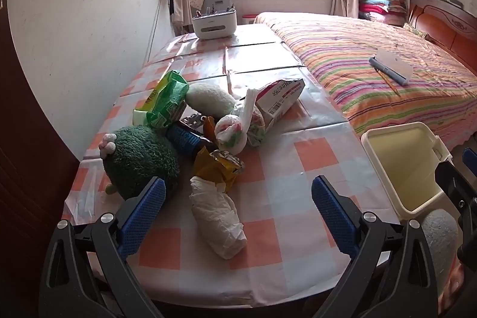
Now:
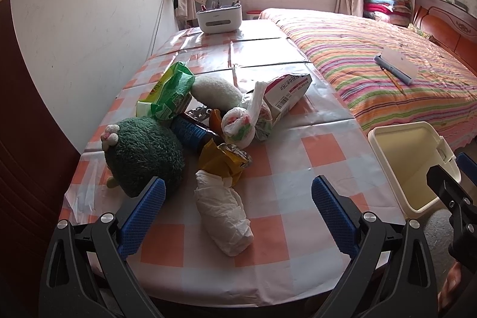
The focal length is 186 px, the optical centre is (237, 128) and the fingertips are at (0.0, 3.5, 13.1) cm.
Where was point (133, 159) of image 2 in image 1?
[130, 167]
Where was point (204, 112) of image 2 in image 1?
[199, 119]
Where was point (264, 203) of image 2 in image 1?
[257, 207]
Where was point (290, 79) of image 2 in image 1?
[282, 84]
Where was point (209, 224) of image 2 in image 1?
[204, 228]
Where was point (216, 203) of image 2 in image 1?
[210, 208]
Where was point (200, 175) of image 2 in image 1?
[194, 181]
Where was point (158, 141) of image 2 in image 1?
[154, 149]
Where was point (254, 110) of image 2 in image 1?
[246, 117]
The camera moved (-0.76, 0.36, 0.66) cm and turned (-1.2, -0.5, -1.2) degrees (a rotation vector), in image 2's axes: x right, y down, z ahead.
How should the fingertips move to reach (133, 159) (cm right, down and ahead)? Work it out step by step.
In image 1: (130, 167)
Lens distortion: too large to triangulate
Estimated depth ≈ 17.2 cm
Right of the camera ≈ -11.0 cm
Down from the camera ≈ 3.3 cm
From the fingertips = (right, down, depth) - fingertips = (-11.0, 3.3, 17.2) - (0.0, 3.5, 13.1) = (-11.0, -0.2, 4.1) cm
Between the fingers? no
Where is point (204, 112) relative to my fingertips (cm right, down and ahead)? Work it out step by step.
In image 1: (199, 119)
Lens distortion: small
With the camera's turn undone = (199, 119) rotated by (1.2, 0.5, 1.2) degrees = (201, 114)
Shift in x = 201 - 204 = -3 px, too small to triangulate
Estimated depth ≈ 30.9 cm
Right of the camera = (x - centre x) · depth / focal length = (204 - 237) · 30.9 / 186 = -5.5 cm
Down from the camera = (y - centre y) · depth / focal length = (112 - 128) · 30.9 / 186 = -2.7 cm
From the fingertips = (right, down, depth) - fingertips = (-5.5, -2.7, 30.9) - (0.0, 3.5, 13.1) = (-5.5, -6.2, 17.8) cm
Between the fingers? no
